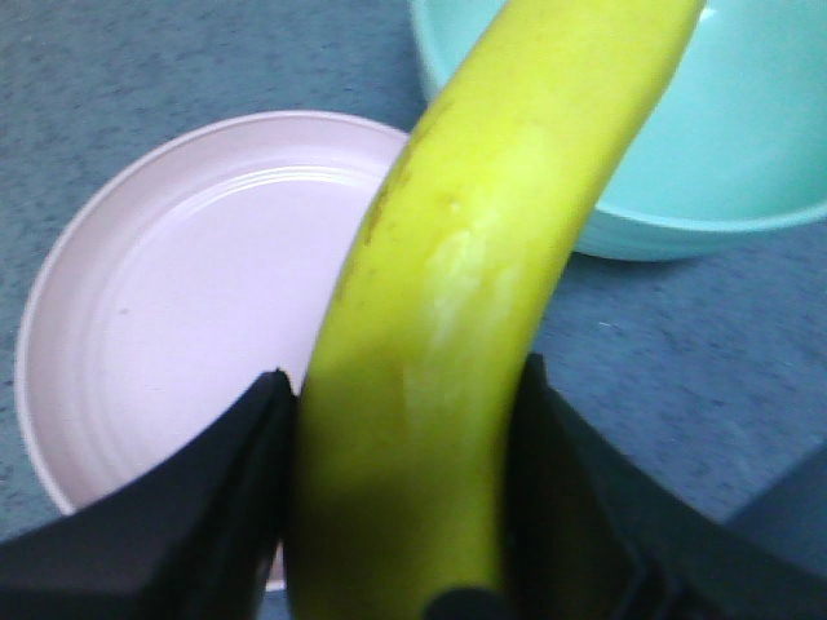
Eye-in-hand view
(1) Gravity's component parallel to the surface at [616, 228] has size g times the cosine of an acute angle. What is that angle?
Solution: about 11 deg
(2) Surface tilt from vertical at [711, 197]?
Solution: about 48 deg
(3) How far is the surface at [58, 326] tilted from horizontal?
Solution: about 50 deg
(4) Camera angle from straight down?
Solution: about 20 deg
